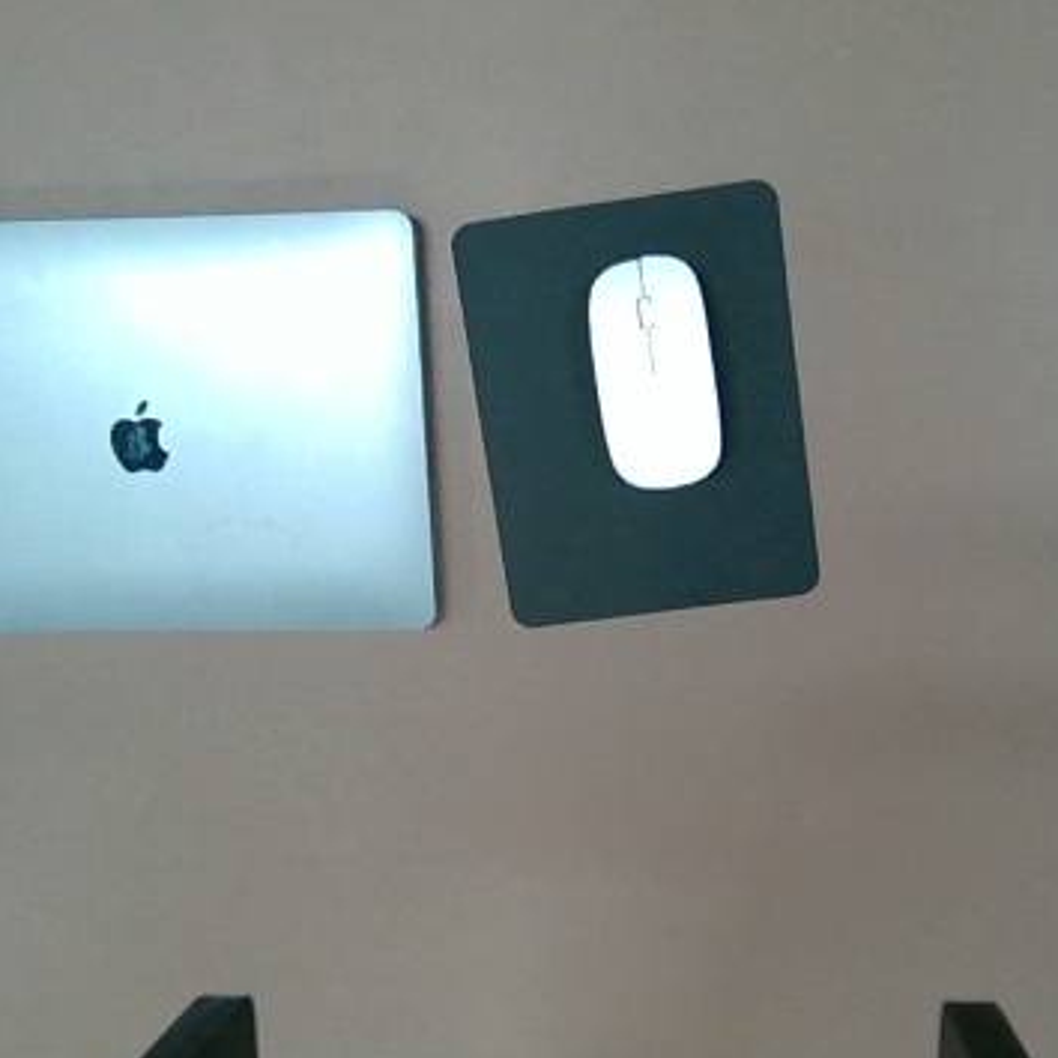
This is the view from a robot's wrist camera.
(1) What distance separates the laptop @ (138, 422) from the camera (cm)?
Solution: 59.7 centimetres.
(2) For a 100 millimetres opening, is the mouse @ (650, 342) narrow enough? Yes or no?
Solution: Yes.
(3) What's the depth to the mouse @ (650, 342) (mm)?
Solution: 569 millimetres.
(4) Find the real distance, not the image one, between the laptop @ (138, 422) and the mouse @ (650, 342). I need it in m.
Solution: 0.269 metres.
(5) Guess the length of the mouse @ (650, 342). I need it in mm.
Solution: 114 millimetres.
